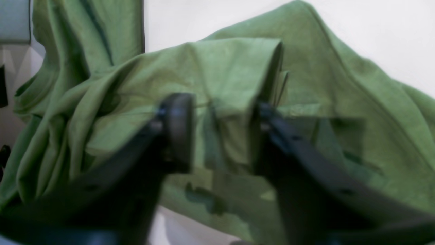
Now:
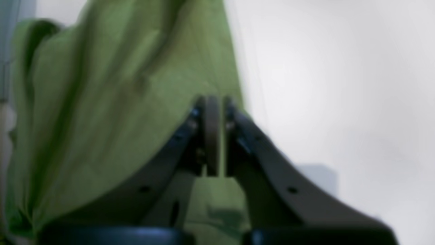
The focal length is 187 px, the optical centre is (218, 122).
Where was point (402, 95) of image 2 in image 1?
out of view
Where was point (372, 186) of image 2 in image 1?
out of view
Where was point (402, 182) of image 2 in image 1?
out of view
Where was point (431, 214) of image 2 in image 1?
out of view
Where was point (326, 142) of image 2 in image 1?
out of view
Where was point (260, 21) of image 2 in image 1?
out of view
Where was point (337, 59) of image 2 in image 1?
out of view
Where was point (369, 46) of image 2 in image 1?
out of view
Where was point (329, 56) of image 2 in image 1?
out of view
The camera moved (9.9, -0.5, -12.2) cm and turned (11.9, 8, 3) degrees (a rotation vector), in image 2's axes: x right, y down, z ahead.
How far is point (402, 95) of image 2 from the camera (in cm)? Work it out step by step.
Same point in image 1: out of view, so can't triangulate
Estimated depth ~ 17.2 cm
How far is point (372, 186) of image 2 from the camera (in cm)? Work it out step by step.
Same point in image 1: out of view, so can't triangulate
Estimated depth ~ 17.8 cm
